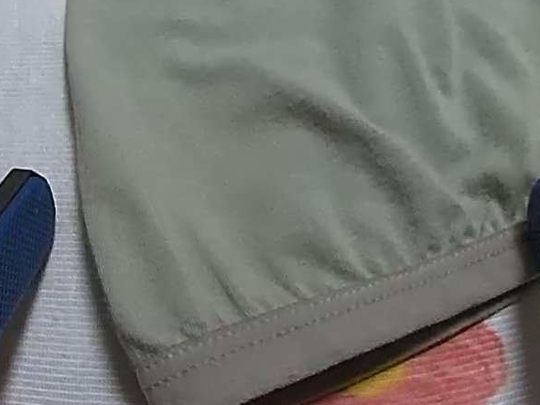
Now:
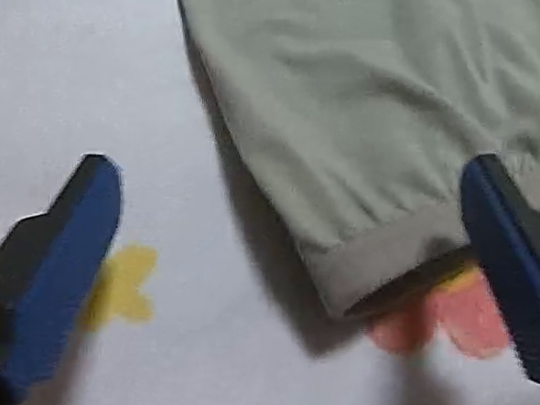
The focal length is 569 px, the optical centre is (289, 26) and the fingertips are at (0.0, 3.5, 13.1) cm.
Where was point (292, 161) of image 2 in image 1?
[138, 217]
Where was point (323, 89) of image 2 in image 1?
[216, 111]
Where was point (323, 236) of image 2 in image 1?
[157, 331]
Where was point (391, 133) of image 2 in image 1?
[290, 177]
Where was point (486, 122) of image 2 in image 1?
[439, 155]
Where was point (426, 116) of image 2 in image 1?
[344, 151]
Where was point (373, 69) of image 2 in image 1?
[280, 85]
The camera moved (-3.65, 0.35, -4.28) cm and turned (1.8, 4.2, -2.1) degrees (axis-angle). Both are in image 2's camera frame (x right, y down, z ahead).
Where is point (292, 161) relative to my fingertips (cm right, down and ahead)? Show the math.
Same point in image 1: (138, 217)
Lens distortion: large, but it has little effect on this depth
Corrected for the turn = (138, 217) rotated by (-1.8, -4.2, 2.1) degrees = (83, 235)
Shift in x = 83 − 292 = -209 px
Pixels from centre = 83 − 289 = -206 px
Depth = (focal length × move right − pixels from centre × move ahead) ÷ shift = (569 × (-3.65) − (-206) × (-4.28)) ÷ (-209) = (-2076.85 − 881.68) ÷ (-209) = -2958.53 ÷ (-209) = 14.2 cm
Right of the camera = (x − centre x) × depth ÷ focal length = (292 − 289) × 14.2 ÷ 569 = 0.1 cm
Down from the camera = (y − centre y) × depth ÷ focal length = (161 − 26) × 14.2 ÷ 569 = 3.4 cm
Offset = (right, down, depth) − fingertips = (0.1, 3.4, 14.2) − (0.0, 3.5, 13.1) = (0.1, -0.1, 1.1) cm
Would the fingertips close on that exact spot? maybe
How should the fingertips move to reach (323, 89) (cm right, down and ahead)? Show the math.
Same point in image 1: (216, 111)
Lens distortion: small
Corrected for the turn = (216, 111) rotated by (-1.8, -4.2, 2.1) degrees = (169, 127)
Shift in x = 169 − 323 = -154 px
Pixels from centre = 169 − 289 = -120 px
Depth = (focal length × move right − pixels from centre × move ahead) ÷ shift = (569 × (-3.65) − (-120) × (-4.28)) ÷ (-154) = (-2076.85 − 513.6) ÷ (-154) = -2590.45 ÷ (-154) = 16.8 cm
Right of the camera = (x − centre x) × depth ÷ focal length = (323 − 289) × 16.8 ÷ 569 = 1.0 cm
Down from the camera = (y − centre y) × depth ÷ focal length = (89 − 26) × 16.8 ÷ 569 = 1.9 cm
Offset = (right, down, depth) − fingertips = (1.0, 1.9, 16.8) − (0.0, 3.5, 13.1) = (1.0, -1.6, 3.7) cm
Would the fingertips close on that exact spot? no
